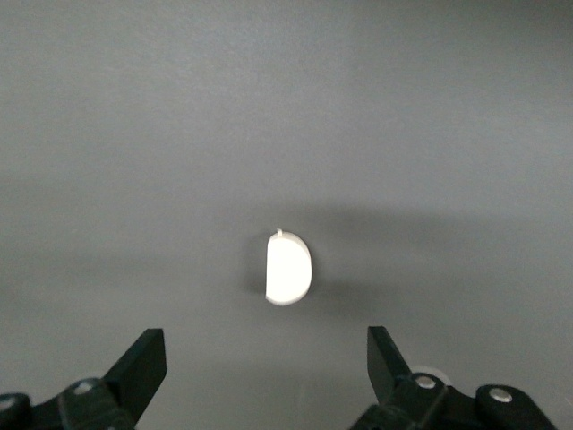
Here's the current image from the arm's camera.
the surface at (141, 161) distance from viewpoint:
326 millimetres
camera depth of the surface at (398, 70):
309 millimetres
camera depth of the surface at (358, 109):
316 millimetres
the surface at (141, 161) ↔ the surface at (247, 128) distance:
106 millimetres
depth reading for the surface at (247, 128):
320 millimetres
